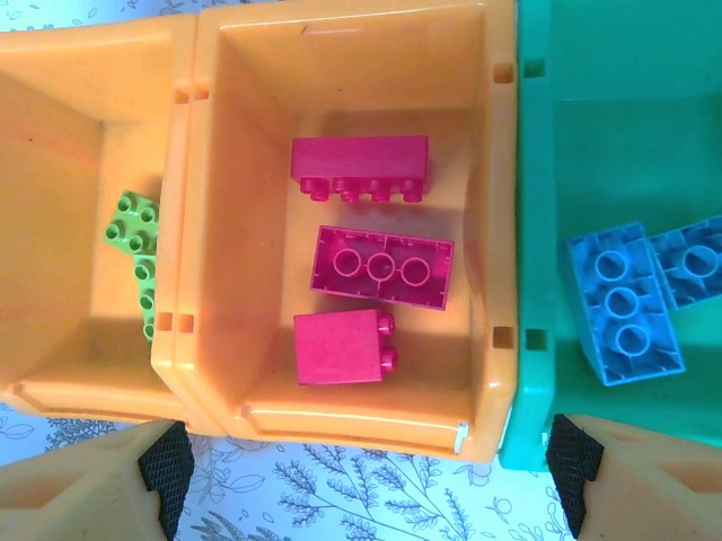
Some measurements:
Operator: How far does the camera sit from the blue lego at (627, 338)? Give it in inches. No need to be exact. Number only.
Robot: 7
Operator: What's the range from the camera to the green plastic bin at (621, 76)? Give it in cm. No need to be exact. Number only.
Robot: 19
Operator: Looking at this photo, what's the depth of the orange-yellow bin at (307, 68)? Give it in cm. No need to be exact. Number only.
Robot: 19
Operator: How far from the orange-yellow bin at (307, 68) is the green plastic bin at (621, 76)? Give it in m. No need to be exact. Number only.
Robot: 0.14
